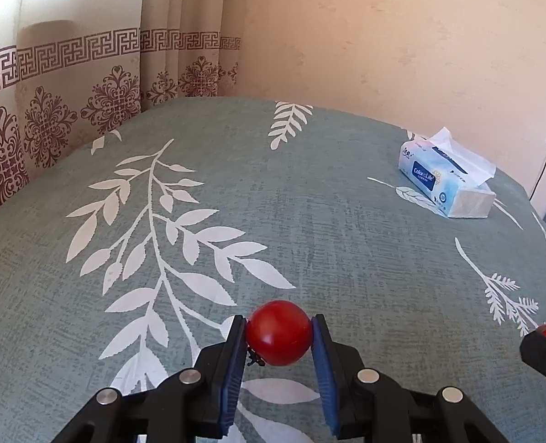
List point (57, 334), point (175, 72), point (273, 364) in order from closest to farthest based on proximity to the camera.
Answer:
1. point (273, 364)
2. point (57, 334)
3. point (175, 72)

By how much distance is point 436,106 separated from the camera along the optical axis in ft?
3.02

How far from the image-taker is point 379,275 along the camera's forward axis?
208mm

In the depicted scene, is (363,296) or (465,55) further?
(465,55)

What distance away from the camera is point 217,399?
65 millimetres

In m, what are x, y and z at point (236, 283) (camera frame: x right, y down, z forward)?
(-0.025, 0.042, 0.187)

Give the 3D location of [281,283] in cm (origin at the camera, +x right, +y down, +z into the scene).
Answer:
(0.6, 4.3, 19.2)

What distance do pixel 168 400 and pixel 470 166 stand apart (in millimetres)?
387

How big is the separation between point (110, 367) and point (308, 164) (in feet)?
0.98

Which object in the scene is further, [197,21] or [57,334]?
[197,21]

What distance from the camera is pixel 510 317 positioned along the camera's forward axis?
0.18m

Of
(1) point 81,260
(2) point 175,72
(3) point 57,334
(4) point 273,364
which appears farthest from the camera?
(2) point 175,72

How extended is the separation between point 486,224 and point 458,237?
0.09m

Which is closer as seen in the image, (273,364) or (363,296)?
(273,364)

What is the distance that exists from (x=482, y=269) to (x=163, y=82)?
61.9 centimetres

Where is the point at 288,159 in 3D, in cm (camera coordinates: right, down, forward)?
(1.9, -7.8, 34.6)

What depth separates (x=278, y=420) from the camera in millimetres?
116

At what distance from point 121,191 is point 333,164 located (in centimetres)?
25.0

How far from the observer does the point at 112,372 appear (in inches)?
4.79

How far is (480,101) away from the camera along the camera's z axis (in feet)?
2.80

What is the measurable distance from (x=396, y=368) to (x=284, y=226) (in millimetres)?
145

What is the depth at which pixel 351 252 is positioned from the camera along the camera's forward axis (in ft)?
0.74

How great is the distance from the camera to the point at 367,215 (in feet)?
0.88
